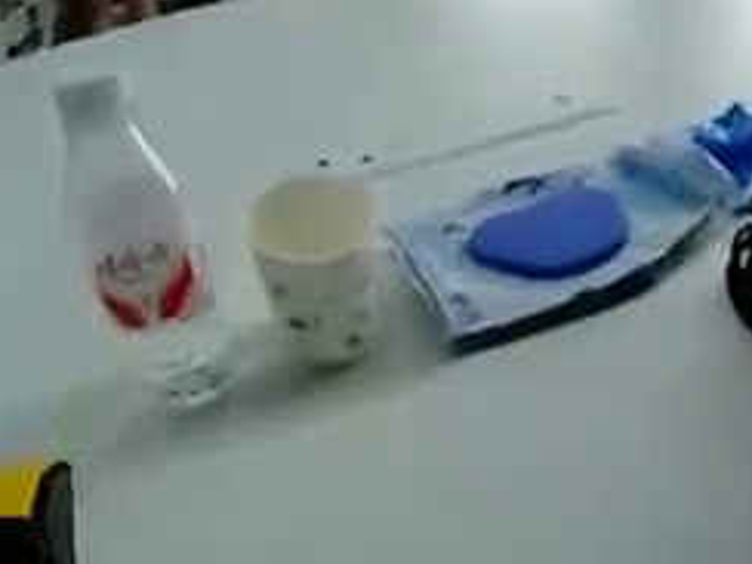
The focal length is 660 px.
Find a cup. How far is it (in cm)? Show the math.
Pixel: (315, 229)
Opposite edges: (314, 177), (314, 365)
Apparent size = 365 - 177 = 188 px
Actual size: about 9.7 cm
Distance = focal length * actual size / apparent size = 660 * 9.7 / 188 = 34.1 cm
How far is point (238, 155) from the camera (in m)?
0.536
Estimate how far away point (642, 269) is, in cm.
38.1
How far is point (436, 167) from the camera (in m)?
0.500
